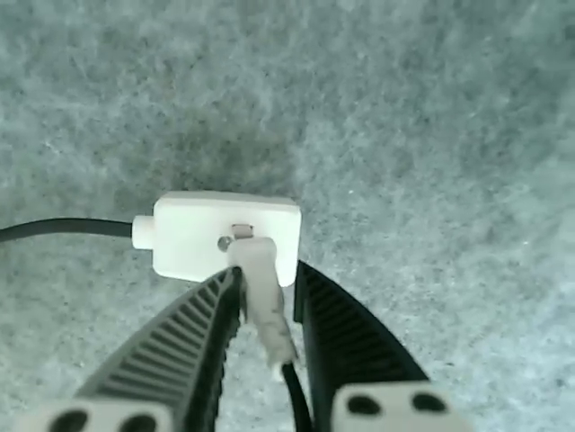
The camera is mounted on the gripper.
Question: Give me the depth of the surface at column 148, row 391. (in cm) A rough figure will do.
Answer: 8 centimetres

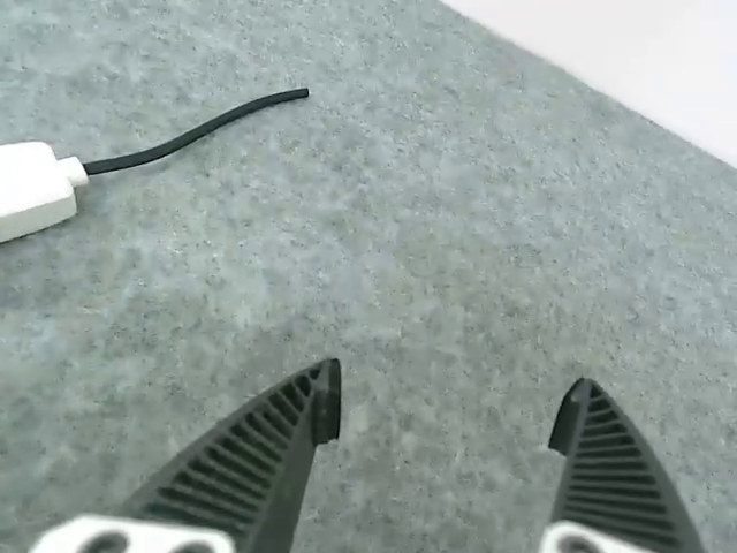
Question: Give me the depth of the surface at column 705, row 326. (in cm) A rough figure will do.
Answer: 29 centimetres

